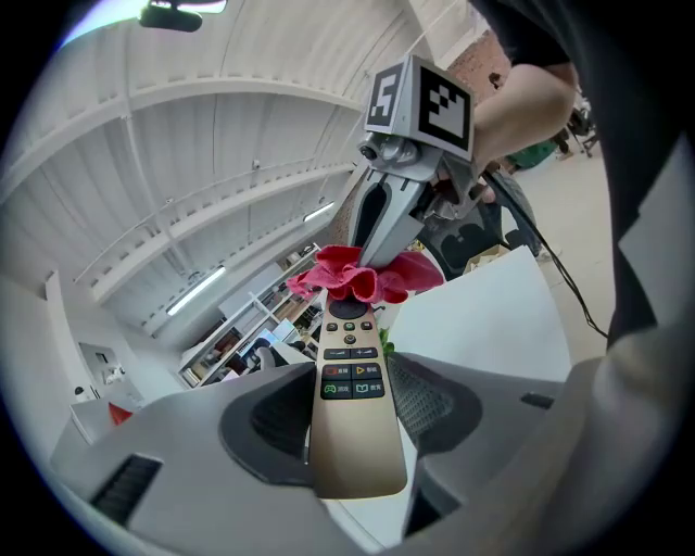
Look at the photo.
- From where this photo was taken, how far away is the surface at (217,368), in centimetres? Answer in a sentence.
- From where the picture was taken, the surface at (217,368) is about 201.0 centimetres away.
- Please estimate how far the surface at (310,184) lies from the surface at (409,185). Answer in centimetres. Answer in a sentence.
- The 3D distance between the surface at (310,184) and the surface at (409,185) comes to 390.8 centimetres.
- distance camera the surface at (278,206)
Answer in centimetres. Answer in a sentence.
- The camera sees the surface at (278,206) at a depth of 309.6 centimetres.
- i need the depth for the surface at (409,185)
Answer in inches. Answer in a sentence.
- The z-distance from the camera to the surface at (409,185) is 4.6 inches.
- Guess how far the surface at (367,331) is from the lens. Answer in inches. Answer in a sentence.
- From the viewpoint of this photo, the surface at (367,331) is 4.7 inches away.
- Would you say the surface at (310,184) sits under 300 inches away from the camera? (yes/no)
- Yes
